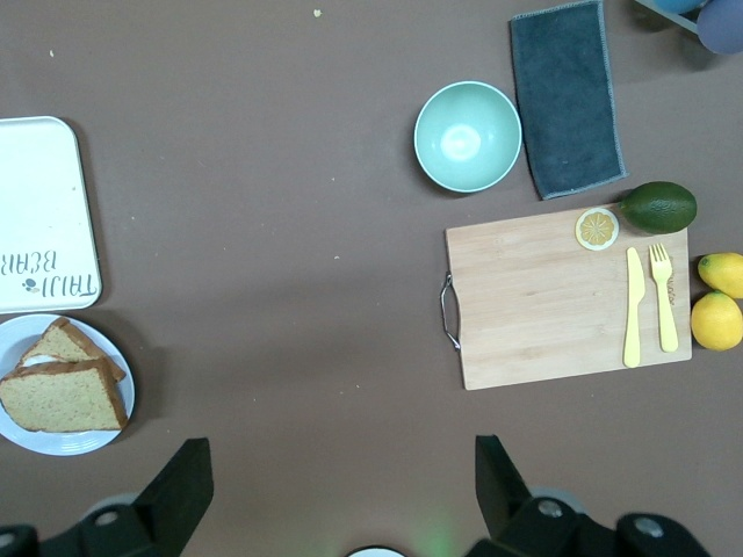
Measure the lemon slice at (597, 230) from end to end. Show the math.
Real size ~ 5.7 cm
Endpoints: (597, 208), (597, 250)
Size in pixels = 250 - 208 = 42 px
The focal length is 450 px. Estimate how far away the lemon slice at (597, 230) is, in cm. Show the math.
Depth = focal length * real size / size in pixels = 450 * 5.7 / 42 = 61.1 cm
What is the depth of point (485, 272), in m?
0.626
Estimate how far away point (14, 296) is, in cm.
64.4
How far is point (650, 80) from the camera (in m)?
0.588
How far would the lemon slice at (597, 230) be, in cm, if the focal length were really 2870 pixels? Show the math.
Depth = focal length * real size / size in pixels = 2870 * 5.7 / 42 = 389.5 cm
